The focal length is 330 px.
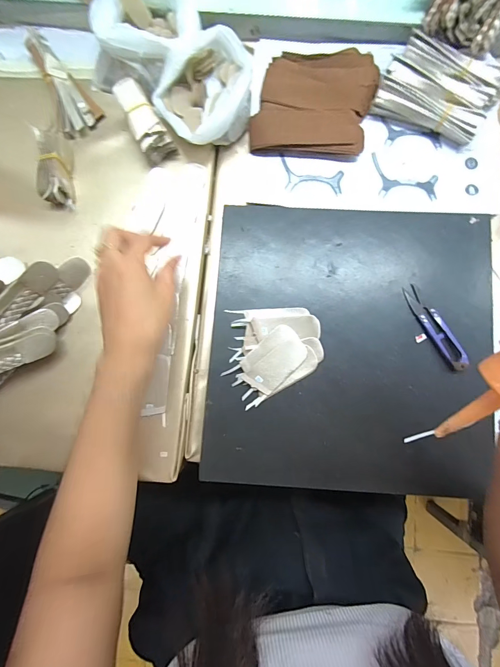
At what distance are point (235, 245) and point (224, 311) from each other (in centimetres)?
7.6

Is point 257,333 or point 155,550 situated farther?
point 155,550

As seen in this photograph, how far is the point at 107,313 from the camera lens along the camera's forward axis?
0.912 ft

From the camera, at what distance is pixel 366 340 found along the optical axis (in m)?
0.354

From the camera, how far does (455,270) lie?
35.6 centimetres

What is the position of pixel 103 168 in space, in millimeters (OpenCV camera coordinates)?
(-179, -201, 401)

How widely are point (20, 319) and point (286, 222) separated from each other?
307 mm

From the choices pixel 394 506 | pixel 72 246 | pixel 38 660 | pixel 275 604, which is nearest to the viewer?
pixel 38 660

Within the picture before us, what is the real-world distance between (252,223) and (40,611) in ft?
1.277

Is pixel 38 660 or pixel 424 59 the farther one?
pixel 424 59

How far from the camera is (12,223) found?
0.391 meters

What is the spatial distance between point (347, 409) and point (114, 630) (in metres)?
0.280

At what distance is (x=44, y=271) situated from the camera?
34.0 cm

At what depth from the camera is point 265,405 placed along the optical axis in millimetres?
349

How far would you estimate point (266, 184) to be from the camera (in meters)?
0.400

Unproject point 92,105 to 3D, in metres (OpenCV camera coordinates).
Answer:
(-0.195, -0.282, 0.404)

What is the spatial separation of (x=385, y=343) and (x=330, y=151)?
238mm

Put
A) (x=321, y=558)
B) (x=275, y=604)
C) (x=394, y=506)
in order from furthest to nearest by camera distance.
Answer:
(x=394, y=506)
(x=321, y=558)
(x=275, y=604)

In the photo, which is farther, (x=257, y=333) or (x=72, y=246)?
(x=72, y=246)

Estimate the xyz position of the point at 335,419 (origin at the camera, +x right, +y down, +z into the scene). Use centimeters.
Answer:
(9.1, 9.2, 34.8)

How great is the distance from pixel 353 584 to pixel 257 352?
0.874ft

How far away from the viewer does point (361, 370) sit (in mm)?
353

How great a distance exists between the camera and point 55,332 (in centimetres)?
36.4
